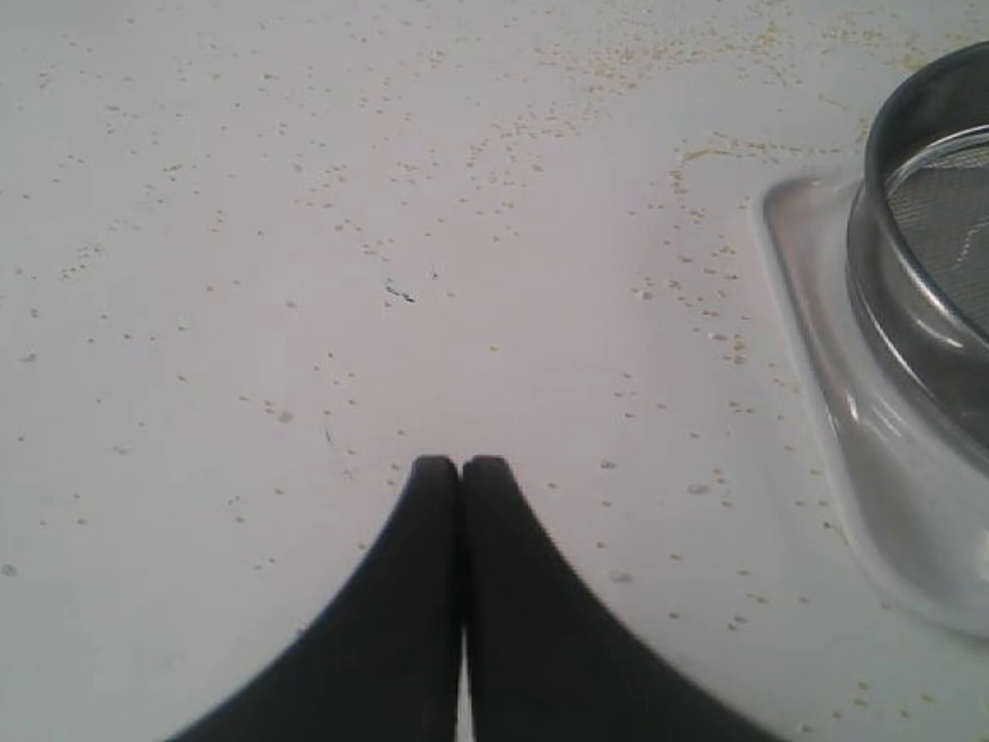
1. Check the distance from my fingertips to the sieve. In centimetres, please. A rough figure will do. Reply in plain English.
From the end effector fingertips to the sieve it is 28 centimetres.
